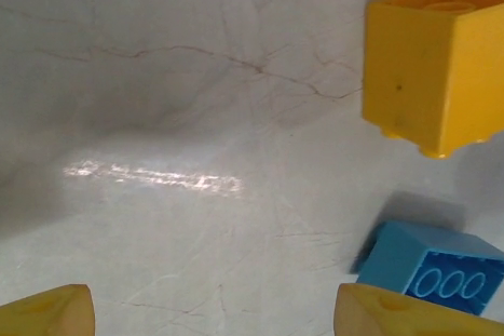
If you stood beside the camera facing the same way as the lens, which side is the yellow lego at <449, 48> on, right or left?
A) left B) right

B

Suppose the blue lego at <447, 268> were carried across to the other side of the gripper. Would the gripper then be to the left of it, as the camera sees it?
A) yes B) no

B

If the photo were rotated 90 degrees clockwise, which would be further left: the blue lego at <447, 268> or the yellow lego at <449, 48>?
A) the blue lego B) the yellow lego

A

